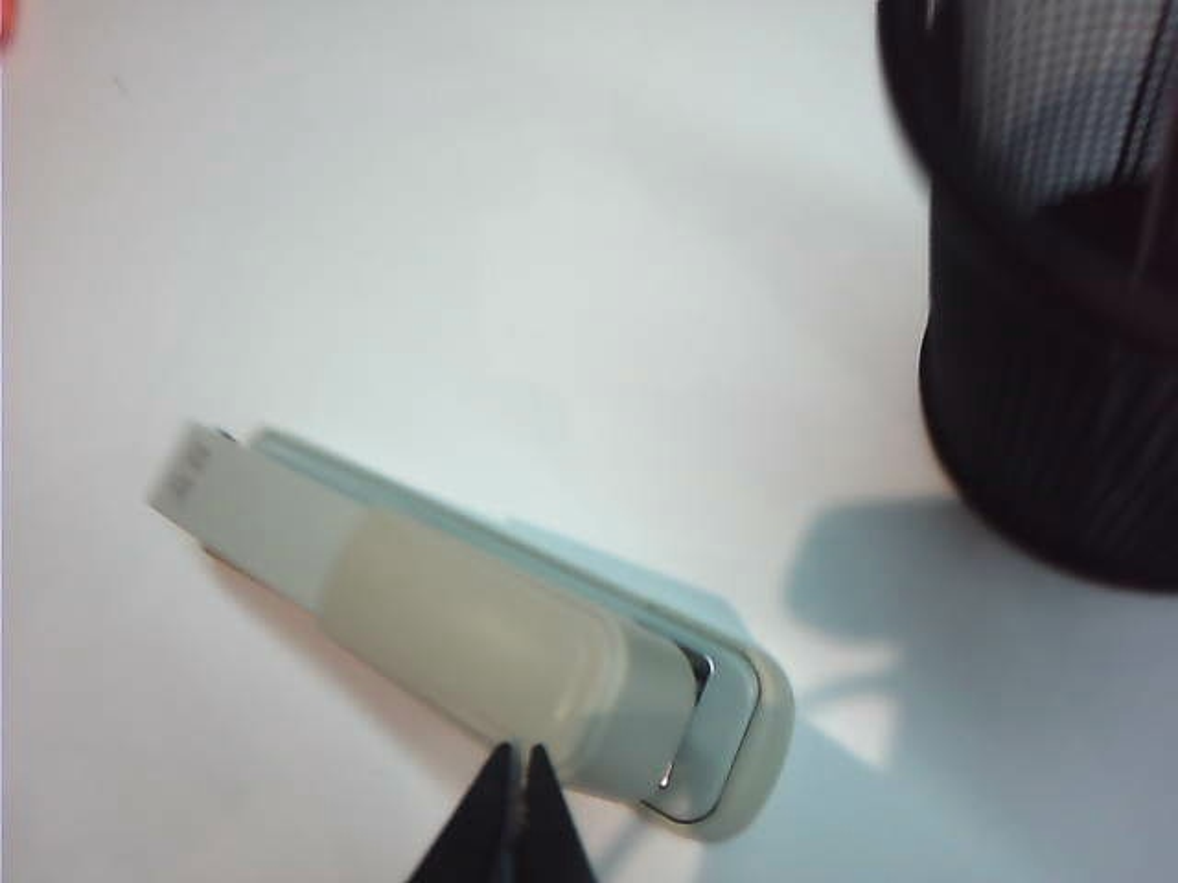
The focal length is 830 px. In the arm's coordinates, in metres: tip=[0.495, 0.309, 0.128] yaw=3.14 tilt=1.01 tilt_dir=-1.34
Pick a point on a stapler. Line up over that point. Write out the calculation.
Stapler: at (656, 712)
Where the gripper would land: (598, 775)
Gap right in the picture ≈ 0.007 m
Gap up in the picture ≈ 0.009 m
Picture right, in the arm's axes = (cos(yaw), sin(yaw)) = (cos(3.14), sin(3.14)) = (-1.000, 0.002)
Picture up, in the arm's axes = (-sin(yaw), cos(yaw)) = (-0.002, -1.000)
Move = gap right × picture right + gap up × picture up = 0.007 × (-1.000, 0.002) + 0.009 × (-0.002, -1.000) = (-0.007, -0.009) m
Goal = tip + move = (0.495, 0.309) + (-0.007, -0.009) = (0.488, 0.300) m
Length of the move = √((-0.007)² + (-0.009)²) = 0.011 m
Lined up to begin with (within 0.02 m)? 0.011 < 0.02, so yes
